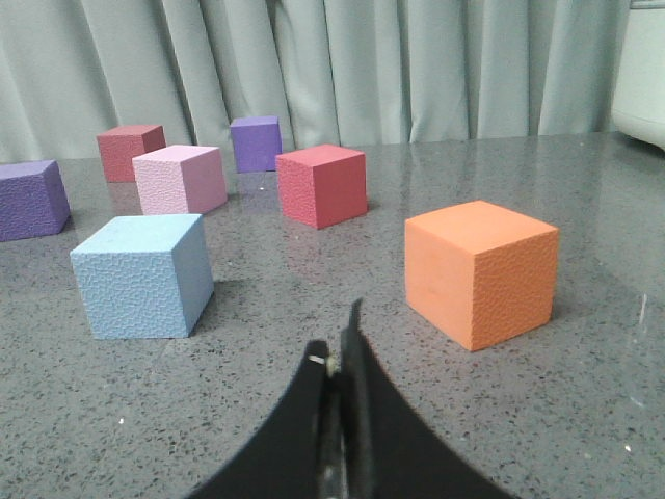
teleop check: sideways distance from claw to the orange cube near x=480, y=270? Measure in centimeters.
7.3 to the right

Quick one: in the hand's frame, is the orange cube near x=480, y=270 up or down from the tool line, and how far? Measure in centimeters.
3.7 down

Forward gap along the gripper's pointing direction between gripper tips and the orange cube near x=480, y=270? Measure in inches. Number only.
5.6

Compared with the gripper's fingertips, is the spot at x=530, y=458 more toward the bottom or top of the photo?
bottom

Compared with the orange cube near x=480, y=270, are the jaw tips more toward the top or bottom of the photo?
bottom

